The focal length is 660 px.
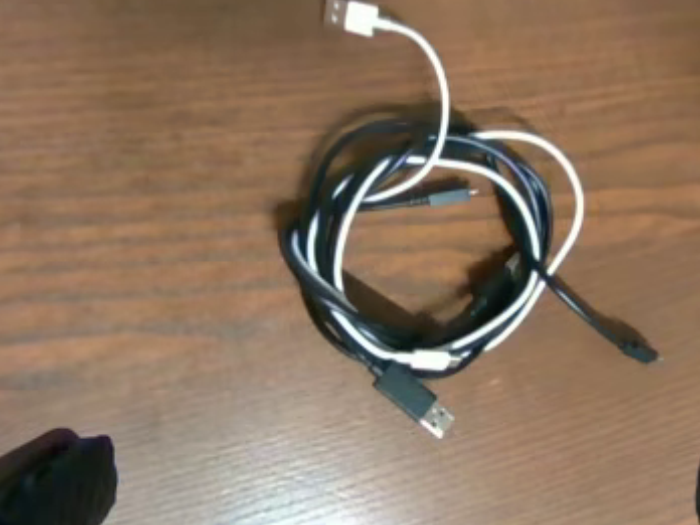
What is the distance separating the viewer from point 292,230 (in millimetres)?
299

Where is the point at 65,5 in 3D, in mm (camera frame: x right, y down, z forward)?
(-125, -114, 297)

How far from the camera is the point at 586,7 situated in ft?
1.16

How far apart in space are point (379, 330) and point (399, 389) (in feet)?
0.09

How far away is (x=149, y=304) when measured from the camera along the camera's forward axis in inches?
11.84

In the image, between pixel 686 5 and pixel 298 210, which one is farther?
pixel 686 5

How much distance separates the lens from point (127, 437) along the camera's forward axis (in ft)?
0.97

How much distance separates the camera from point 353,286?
1.049ft

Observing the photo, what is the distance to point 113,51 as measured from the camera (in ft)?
0.98

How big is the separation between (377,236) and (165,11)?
14.4 cm

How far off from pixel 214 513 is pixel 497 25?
0.28 m

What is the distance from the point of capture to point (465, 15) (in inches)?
13.26

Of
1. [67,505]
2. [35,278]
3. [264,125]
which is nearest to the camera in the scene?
[67,505]

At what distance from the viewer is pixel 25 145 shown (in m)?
0.29

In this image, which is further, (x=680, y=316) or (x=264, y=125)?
(x=680, y=316)

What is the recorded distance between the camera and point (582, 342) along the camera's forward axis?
34.5cm

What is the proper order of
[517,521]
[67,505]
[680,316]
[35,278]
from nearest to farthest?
[67,505] < [35,278] < [517,521] < [680,316]

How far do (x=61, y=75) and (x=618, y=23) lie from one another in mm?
292

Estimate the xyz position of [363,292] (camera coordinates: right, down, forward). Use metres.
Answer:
(0.007, 0.014, 0.321)

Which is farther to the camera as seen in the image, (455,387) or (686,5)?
(686,5)

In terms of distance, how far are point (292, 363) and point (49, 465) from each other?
8.82 inches

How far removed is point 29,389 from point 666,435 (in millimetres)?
322

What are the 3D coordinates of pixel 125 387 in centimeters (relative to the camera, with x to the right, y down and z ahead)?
(-9.7, 5.4, 29.8)
